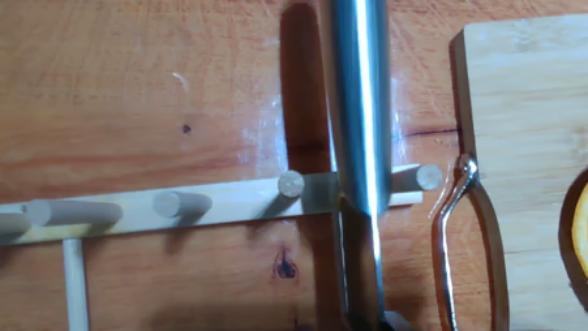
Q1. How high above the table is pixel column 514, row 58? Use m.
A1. Its height is 0.017 m.

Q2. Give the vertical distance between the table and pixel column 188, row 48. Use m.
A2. Its height is 0.000 m.

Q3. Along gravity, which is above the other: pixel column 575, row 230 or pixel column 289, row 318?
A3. It's pixel column 575, row 230.

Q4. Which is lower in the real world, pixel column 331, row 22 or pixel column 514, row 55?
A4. Pixel column 514, row 55 is lower.

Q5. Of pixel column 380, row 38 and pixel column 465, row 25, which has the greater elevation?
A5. Pixel column 380, row 38 is higher.

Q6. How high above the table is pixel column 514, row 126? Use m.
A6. It's 0.017 m up.

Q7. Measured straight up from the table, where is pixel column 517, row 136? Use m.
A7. Its height is 0.017 m.

